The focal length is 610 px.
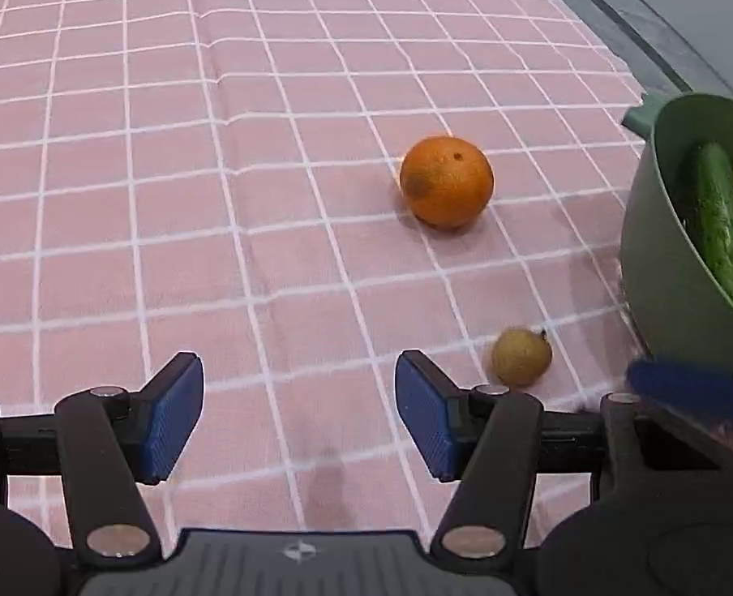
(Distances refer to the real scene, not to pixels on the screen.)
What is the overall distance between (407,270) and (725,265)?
166mm

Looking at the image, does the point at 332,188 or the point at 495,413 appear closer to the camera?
the point at 495,413

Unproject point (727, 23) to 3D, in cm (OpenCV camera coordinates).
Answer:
(100.2, -68.9, 130.2)

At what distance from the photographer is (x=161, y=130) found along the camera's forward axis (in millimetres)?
308

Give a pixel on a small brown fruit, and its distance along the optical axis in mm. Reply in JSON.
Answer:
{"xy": [520, 356], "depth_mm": 252}

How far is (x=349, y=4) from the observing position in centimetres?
41.9

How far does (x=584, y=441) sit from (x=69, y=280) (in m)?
0.228

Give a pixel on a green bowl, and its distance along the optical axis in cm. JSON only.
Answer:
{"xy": [647, 199], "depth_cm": 25.0}

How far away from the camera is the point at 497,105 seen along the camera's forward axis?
0.380m

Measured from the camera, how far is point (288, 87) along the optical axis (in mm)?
347

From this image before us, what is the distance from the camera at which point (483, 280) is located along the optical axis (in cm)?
29.5

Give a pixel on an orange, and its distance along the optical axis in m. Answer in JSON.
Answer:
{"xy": [445, 181], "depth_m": 0.283}

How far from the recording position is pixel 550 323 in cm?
29.0

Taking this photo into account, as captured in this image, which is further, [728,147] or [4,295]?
[728,147]

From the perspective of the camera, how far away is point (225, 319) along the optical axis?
0.837 ft

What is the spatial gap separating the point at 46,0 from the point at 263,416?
34.9 centimetres

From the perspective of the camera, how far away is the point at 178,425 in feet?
0.389

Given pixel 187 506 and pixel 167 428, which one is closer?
pixel 167 428

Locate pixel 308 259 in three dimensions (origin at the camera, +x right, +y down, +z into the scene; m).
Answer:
(-0.027, -0.018, 0.281)

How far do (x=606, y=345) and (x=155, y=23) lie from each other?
0.343m

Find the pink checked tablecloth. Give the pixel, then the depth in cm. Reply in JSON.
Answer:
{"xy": [99, 100], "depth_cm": 31.1}
